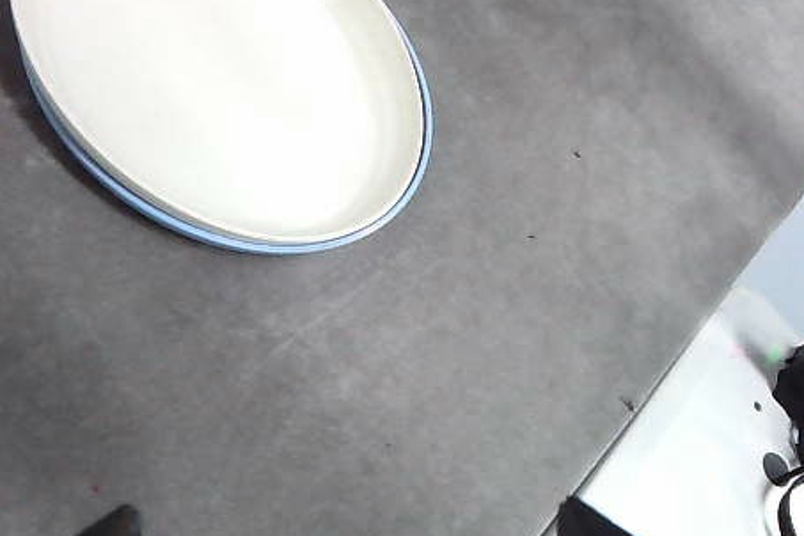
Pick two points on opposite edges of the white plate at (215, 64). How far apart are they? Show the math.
True size ≈ 20.0 cm
Edges: (27, 79), (425, 79)
Size in the image = 425 - 27 = 398 px
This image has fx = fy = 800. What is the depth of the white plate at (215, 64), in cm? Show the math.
Distance from the camera = focal length * true size / size in the image = 800 * 20.0 / 398 = 40.2 cm
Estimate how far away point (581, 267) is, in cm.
46.1
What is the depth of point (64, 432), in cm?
30.5
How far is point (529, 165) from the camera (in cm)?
47.6
